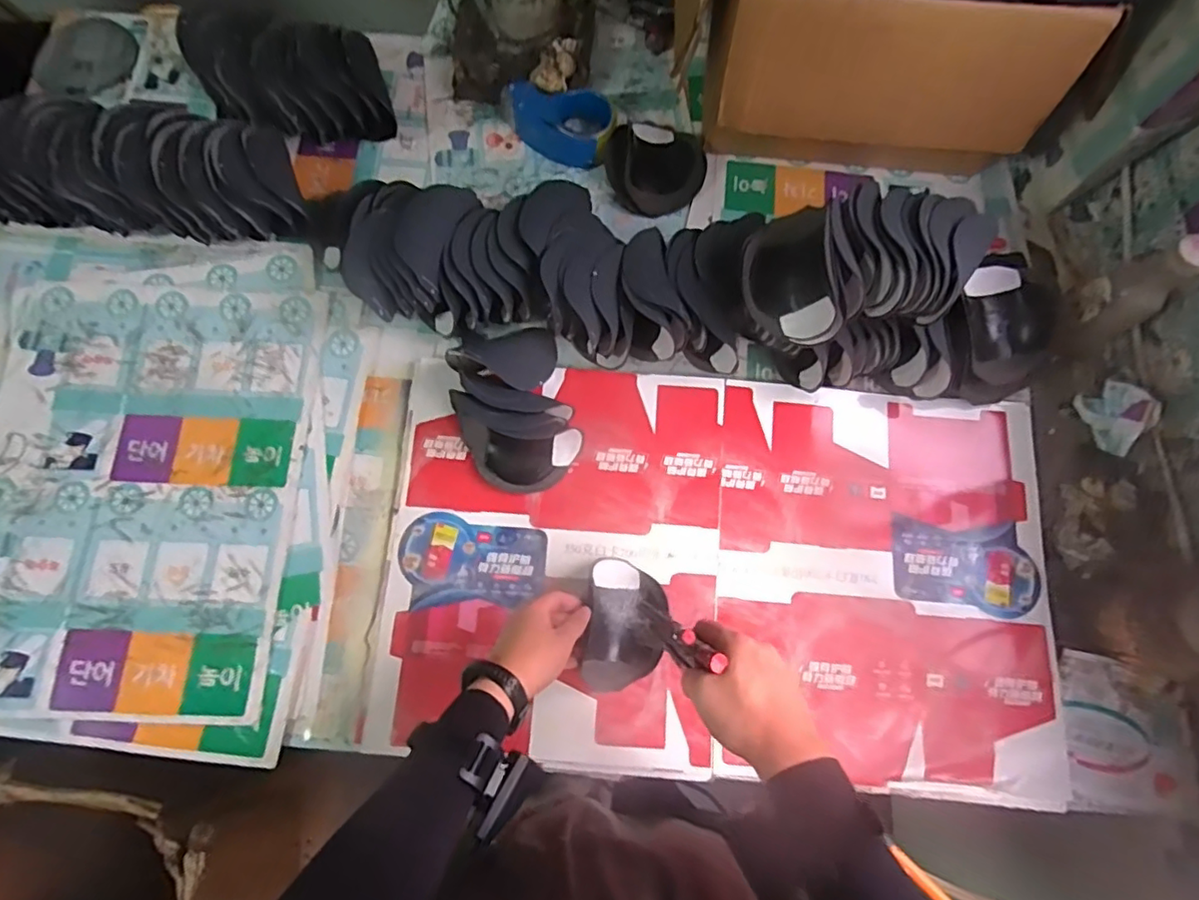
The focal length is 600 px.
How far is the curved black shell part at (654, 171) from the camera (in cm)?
84.6
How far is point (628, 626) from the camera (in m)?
0.67
